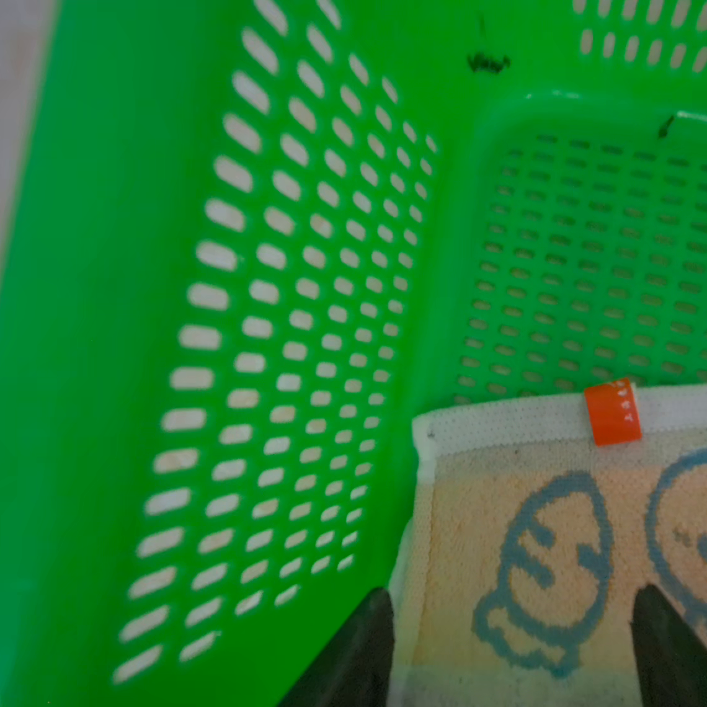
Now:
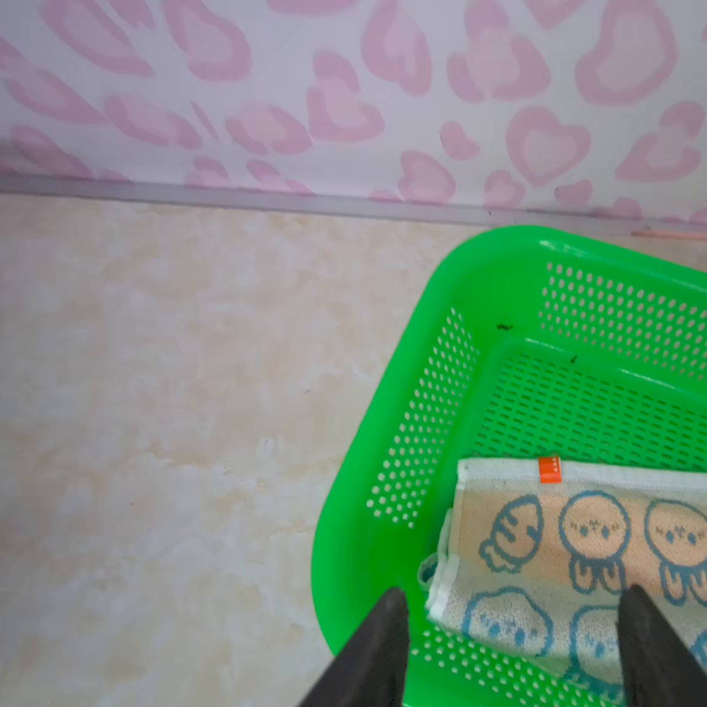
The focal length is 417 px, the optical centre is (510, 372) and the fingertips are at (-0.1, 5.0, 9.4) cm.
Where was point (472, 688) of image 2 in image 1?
out of view
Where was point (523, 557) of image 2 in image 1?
[578, 625]
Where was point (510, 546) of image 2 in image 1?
[545, 598]
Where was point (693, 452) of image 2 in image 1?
out of view
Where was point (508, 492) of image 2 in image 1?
[527, 471]
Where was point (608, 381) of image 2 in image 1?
out of view
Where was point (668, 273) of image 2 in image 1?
out of view
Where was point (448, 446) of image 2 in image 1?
[397, 383]
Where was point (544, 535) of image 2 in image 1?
[618, 564]
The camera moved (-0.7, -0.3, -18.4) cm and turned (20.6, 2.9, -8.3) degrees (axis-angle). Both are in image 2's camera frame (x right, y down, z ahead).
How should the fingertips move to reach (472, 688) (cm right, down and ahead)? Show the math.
Same point in image 1: out of view, so can't triangulate
Depth ≈ 19.8 cm
Right of the camera ≈ -1.8 cm
Down from the camera ≈ 14.0 cm
Offset = (right, down, depth) - fingertips = (-1.8, 14.0, 19.8) - (-0.1, 5.0, 9.4) = (-1.7, 9.0, 10.4) cm
Would closing now pinch that exact spot? no
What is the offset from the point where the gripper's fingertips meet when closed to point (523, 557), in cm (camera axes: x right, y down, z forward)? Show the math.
Same point in image 1: (578, 625)
Lens distortion: small
With the camera's turn undone = (578, 625) rotated by (-20.6, -2.9, 8.3) degrees = (513, 909)
Disparity in y = 909 - 557 = 352 px
Pixels from centre = 909 - 372 = 537 px
Depth = (focal length * move down - pixels from centre * move ahead) / disparity = (417 * (-0.3) - 537 * (-18.4)) / 352 = (-125.1 - (-9880.8)) / 352 = 9755.7 / 352 = 27.7 cm
Right of the camera ≈ 0.9 cm
Down from the camera ≈ 11.5 cm
Offset = (right, down, depth) - fingertips = (0.9, 11.5, 27.7) - (-0.1, 5.0, 9.4) = (1.0, 6.5, 18.3) cm
Would closing now pinch that exact spot? no
